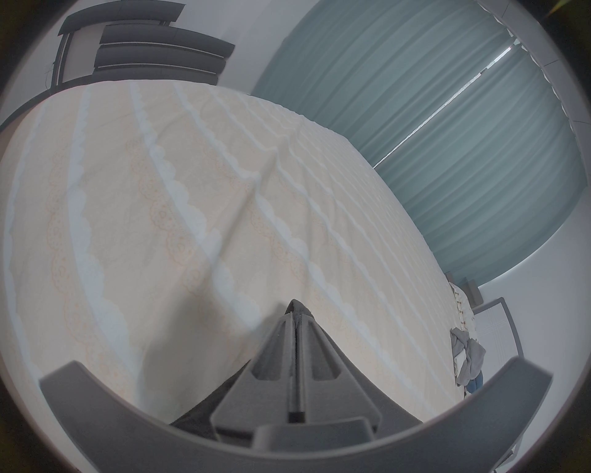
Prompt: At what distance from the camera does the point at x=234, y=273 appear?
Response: It's 0.108 m away.

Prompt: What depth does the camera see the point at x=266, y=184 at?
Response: I'd estimate 0.180 m.

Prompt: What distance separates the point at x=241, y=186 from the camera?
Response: 0.153 m.

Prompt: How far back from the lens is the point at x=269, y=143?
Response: Maybe 0.247 m.

